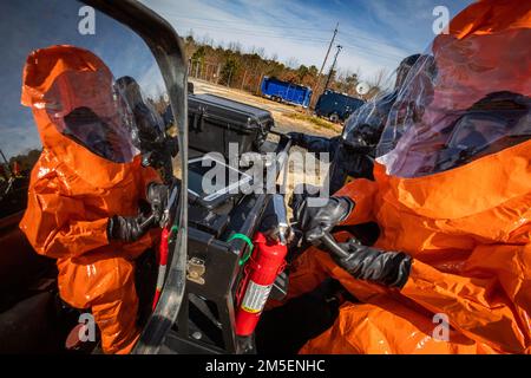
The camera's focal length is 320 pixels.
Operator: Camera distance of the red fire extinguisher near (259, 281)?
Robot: The red fire extinguisher near (259, 281) sits about 93.2 centimeters away.
